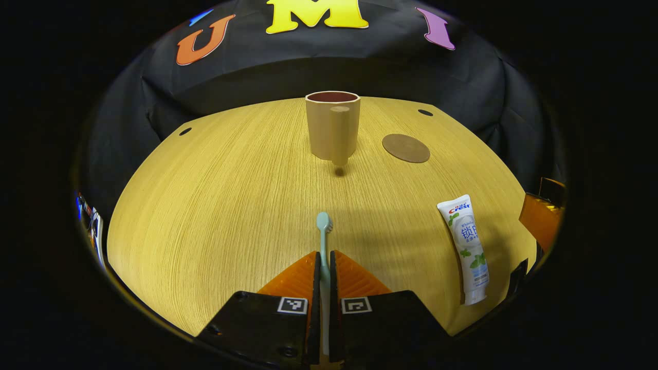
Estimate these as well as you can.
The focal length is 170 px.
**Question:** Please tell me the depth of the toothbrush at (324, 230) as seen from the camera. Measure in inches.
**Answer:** In camera coordinates, the toothbrush at (324, 230) has a depth of 6.1 inches.

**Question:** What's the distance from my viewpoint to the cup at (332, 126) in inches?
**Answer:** The distance between the lens and the cup at (332, 126) is 6.4 inches.

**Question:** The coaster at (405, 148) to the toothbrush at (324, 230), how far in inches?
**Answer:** In the real scene, the coaster at (405, 148) and the toothbrush at (324, 230) are separated by 8.4 inches, point to point.

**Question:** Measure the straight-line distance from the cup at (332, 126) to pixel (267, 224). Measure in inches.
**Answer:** Going straight from the cup at (332, 126) to pixel (267, 224) covers 5.4 inches.

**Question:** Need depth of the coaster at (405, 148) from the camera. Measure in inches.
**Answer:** From the lens, the coaster at (405, 148) is about 10.1 inches away.

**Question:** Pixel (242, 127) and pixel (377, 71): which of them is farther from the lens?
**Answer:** Of the pair pixel (242, 127) and pixel (377, 71), the one farther out is pixel (377, 71).

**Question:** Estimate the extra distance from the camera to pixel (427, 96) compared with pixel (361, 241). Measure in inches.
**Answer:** Relative to the camera, pixel (427, 96) is deeper than pixel (361, 241) by 11.7 inches.

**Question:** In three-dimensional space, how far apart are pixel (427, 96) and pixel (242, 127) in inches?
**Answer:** The distance from pixel (427, 96) to pixel (242, 127) is 25.6 inches.

